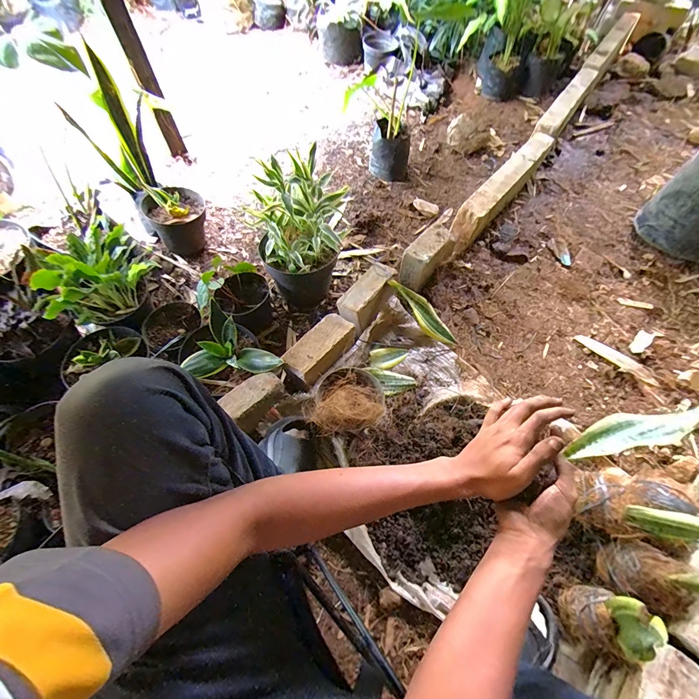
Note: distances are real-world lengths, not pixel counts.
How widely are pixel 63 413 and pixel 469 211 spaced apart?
3.479 ft

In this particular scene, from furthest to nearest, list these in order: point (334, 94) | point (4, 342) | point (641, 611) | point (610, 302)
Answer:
point (334, 94) → point (610, 302) → point (4, 342) → point (641, 611)

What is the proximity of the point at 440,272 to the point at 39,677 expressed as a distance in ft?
3.511

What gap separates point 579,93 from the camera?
1367 mm

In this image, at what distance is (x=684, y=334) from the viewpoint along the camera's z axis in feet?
3.135

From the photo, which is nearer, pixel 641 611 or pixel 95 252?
pixel 641 611

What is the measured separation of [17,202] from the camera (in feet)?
3.860

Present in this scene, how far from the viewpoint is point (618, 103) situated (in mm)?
1571

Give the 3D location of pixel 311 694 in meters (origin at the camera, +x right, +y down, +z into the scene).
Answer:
(-0.041, 0.377, 0.364)

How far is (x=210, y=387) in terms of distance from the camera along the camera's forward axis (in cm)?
75.8

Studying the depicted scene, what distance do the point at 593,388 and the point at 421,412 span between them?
480 mm

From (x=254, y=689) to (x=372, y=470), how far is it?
246mm

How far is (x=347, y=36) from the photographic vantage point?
63.00 inches

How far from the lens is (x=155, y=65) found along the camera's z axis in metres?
1.584

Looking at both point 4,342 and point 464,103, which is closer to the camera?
point 4,342

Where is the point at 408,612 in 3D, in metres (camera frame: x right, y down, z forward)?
(0.109, 0.488, 0.618)

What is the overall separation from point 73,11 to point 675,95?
2.804 metres

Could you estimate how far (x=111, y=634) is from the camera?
0.201 metres

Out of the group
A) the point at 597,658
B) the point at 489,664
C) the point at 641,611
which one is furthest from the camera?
the point at 597,658

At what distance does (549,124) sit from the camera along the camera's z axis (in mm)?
1264

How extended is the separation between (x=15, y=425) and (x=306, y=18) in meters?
2.261

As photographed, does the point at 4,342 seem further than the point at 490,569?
Yes

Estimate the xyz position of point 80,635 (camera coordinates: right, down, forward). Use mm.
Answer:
(-149, 159, 185)
